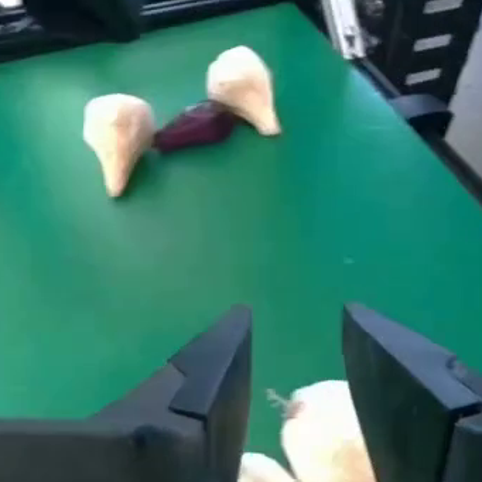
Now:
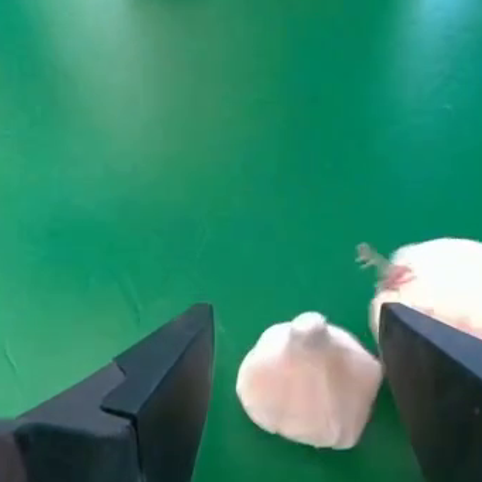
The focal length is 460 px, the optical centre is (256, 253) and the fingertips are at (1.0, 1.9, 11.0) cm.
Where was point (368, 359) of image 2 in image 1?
[283, 479]
